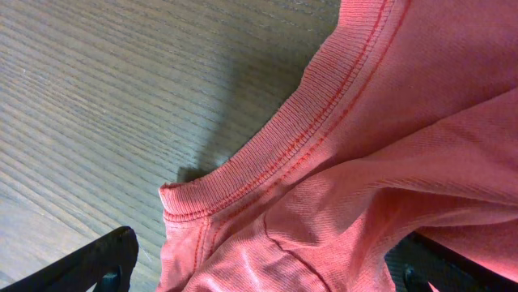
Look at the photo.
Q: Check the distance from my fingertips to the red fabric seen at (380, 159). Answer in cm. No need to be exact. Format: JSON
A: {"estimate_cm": 5}
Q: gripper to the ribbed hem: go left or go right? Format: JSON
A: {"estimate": "left"}
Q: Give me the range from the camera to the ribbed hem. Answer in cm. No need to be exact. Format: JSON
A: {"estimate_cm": 12}
